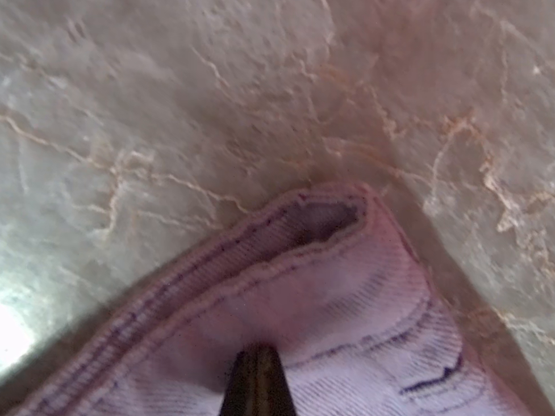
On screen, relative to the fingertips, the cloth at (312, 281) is higher.
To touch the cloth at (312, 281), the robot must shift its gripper 0.5 inches right, 0.7 inches up and 0.4 inches forward.
